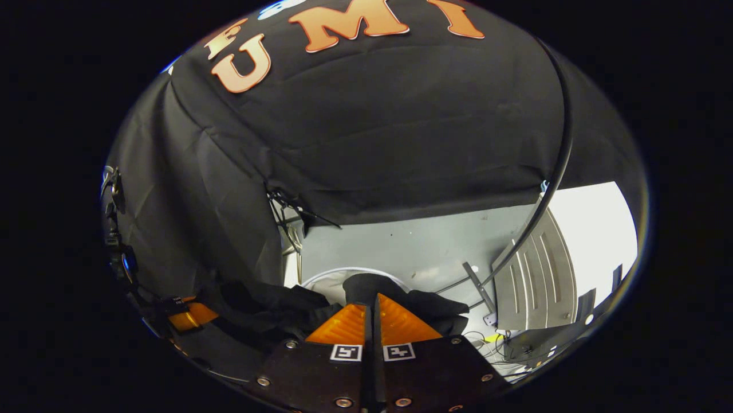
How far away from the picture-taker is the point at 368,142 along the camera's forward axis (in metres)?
0.75

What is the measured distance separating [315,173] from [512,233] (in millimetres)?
1189

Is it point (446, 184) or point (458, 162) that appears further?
point (446, 184)

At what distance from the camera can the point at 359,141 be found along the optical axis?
0.74m

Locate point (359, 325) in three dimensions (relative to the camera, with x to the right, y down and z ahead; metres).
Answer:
(-0.005, 0.089, 0.102)

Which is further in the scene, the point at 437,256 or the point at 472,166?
the point at 437,256

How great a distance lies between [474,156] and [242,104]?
1.15 m

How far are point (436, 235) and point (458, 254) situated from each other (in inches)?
7.49

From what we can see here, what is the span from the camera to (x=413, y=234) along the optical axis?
1.05 metres

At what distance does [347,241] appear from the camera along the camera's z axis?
114.8 centimetres

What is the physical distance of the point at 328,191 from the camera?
3.323 ft

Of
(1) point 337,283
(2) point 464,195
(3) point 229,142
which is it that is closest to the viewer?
(1) point 337,283

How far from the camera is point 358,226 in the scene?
120.9 centimetres

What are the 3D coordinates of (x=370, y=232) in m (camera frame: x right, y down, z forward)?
(0.017, 0.157, 1.148)

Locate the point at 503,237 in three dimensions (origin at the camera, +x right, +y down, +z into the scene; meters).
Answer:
(0.783, 0.176, 0.824)

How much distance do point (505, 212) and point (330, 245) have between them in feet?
3.84

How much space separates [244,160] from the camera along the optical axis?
2.634ft

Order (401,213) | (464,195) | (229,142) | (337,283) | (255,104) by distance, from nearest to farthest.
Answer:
(337,283) → (255,104) → (229,142) → (464,195) → (401,213)

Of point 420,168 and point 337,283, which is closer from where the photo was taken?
point 337,283

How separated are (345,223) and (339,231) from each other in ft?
0.25

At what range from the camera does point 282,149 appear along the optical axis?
792 mm

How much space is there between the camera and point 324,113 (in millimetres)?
634

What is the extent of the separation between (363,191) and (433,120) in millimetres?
553
